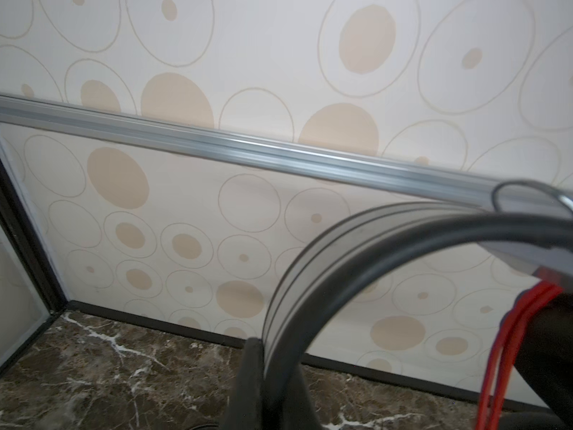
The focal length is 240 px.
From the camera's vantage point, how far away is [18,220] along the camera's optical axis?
415mm

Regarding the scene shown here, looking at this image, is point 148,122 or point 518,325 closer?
point 518,325

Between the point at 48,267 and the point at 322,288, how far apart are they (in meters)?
0.681

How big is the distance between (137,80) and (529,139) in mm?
492

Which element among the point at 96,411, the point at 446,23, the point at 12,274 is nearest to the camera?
the point at 446,23

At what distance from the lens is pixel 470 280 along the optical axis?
0.430m

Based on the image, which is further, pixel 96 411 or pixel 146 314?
pixel 146 314

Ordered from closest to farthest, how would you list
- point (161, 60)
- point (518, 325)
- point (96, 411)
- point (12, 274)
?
1. point (518, 325)
2. point (161, 60)
3. point (96, 411)
4. point (12, 274)

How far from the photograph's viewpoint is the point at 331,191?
367 millimetres

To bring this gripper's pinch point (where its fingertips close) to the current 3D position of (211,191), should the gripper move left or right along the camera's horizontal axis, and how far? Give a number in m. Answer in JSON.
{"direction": "left", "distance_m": 0.115}

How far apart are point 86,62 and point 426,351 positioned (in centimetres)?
75.8

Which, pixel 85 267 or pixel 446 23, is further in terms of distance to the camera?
pixel 85 267

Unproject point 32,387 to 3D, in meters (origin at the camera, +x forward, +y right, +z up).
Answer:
(0.390, -0.452, -0.286)

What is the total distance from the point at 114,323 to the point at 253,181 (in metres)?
0.454

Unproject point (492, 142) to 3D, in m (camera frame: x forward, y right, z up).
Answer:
(0.314, 0.249, 0.083)

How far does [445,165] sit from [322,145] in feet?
0.529

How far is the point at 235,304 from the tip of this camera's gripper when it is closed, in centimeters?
45.3

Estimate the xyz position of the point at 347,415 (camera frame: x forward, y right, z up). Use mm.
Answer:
(466, 113, -355)

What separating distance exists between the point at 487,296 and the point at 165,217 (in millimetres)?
576

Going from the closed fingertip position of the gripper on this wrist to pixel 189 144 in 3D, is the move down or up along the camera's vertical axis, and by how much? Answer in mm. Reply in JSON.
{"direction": "up", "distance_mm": 137}

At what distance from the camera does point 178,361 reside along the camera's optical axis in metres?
0.475

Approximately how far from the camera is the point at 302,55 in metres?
0.280

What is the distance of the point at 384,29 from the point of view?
264 millimetres

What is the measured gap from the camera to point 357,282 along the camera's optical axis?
6.2cm

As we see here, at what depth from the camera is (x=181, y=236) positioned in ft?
1.422

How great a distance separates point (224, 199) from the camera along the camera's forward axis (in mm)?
388

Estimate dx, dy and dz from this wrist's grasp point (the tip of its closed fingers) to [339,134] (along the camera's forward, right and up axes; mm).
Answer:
(228, 76, 149)
